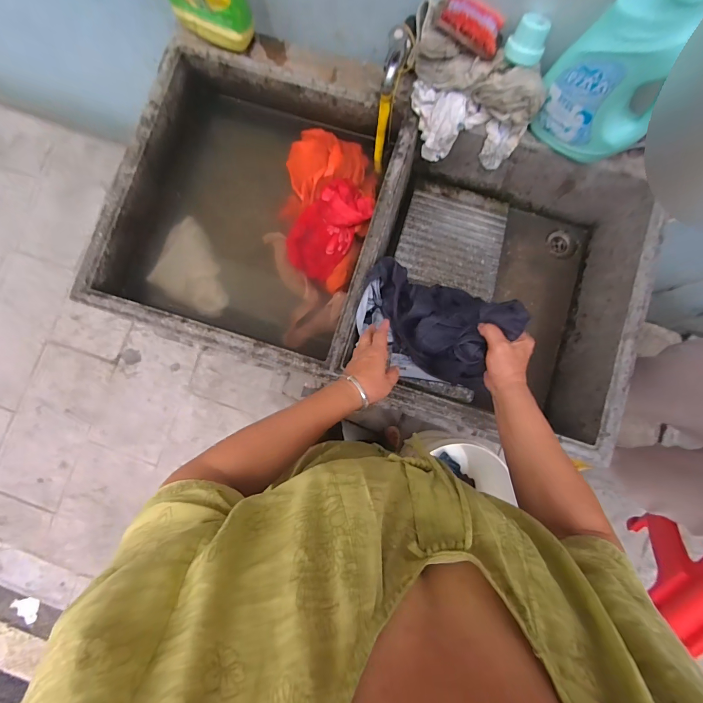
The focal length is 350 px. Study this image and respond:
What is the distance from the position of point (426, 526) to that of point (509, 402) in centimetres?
26.8

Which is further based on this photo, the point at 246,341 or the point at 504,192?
the point at 504,192

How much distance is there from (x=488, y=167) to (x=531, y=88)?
15.5 centimetres

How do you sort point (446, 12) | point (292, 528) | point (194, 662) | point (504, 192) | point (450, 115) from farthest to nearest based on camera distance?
point (504, 192), point (450, 115), point (446, 12), point (292, 528), point (194, 662)

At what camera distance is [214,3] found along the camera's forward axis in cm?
58.8

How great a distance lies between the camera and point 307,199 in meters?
0.731

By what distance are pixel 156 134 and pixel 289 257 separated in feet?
1.081

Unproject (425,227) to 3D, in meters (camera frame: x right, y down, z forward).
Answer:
(0.161, -0.270, 0.754)

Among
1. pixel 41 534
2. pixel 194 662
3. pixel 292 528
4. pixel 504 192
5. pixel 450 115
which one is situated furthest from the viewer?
pixel 41 534

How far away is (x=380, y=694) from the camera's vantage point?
156 mm

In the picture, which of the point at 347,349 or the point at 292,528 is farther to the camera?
the point at 347,349

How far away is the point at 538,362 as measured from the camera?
80.5cm

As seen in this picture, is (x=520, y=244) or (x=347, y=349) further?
(x=520, y=244)

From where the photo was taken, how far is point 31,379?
1.371 m

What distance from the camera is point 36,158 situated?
1.457 m

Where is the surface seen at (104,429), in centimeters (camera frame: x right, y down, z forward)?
(-94.5, 29.7, 132.9)

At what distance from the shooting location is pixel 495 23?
54.2 centimetres

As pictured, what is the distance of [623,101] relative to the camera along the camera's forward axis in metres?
0.532

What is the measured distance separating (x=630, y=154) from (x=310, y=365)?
703 mm

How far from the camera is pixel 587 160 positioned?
638 millimetres

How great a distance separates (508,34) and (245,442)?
717 mm

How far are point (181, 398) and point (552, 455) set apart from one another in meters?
1.302

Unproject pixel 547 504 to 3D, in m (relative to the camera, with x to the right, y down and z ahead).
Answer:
(0.218, 0.170, 0.386)
